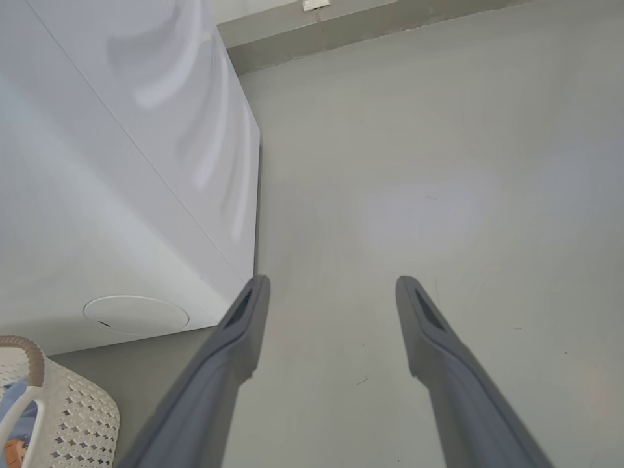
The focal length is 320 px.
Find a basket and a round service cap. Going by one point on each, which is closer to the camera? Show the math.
Basket: pixel (75, 416), depth ≈ 29.7 cm
Round service cap: pixel (136, 316), depth ≈ 34.8 cm
Depths: 29.7 < 34.8
Closer to the camera: basket
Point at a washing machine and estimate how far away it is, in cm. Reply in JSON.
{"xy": [69, 163], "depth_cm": 19.0}
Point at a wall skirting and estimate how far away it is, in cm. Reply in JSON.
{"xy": [362, 26], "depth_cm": 76.6}
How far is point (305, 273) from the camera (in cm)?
43.0
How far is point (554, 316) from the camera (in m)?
0.33
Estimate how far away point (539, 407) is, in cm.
28.3
